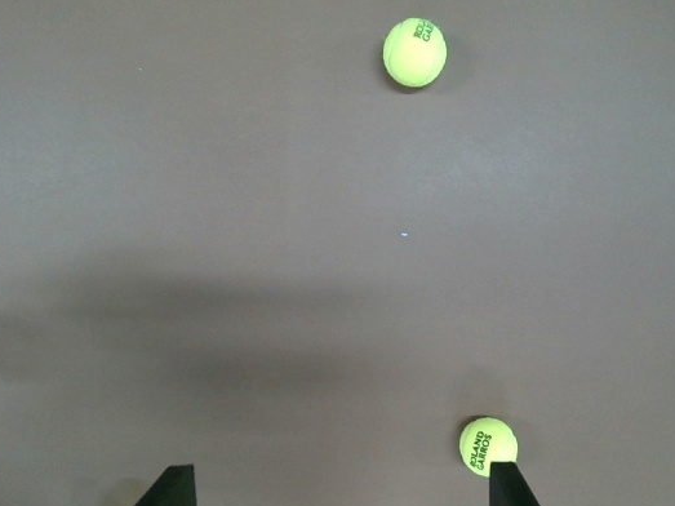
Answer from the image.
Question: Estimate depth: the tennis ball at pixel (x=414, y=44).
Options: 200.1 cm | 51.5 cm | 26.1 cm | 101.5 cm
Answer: 51.5 cm

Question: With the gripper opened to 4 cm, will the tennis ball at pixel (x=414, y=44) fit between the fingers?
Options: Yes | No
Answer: No

